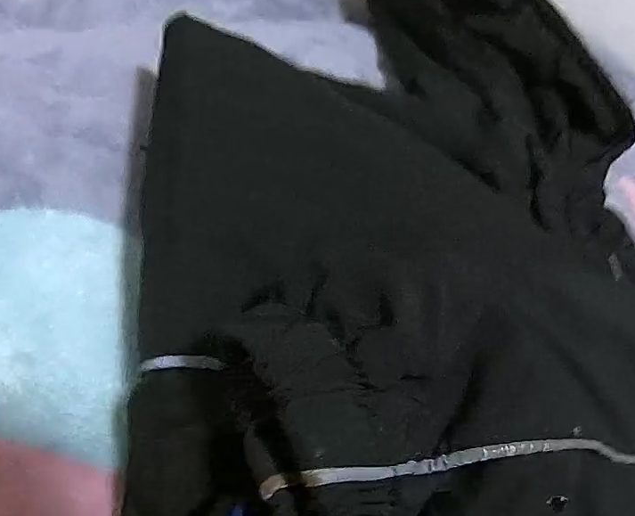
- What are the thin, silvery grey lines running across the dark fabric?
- Stripes of trim, possibly reflective
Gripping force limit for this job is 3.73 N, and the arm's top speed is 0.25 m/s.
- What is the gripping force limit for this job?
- 3.73 N
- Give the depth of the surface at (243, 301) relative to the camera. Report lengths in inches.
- 6.0 inches or so.
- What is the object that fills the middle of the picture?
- A black jacket
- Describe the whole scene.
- A black garment that looks like a jacket is spread out on a soft, colourful surface. It has thin silvery stripes across its lower part and some creases in the fabric. The surface beneath shows patches of lavender, pale turquoise and pink.
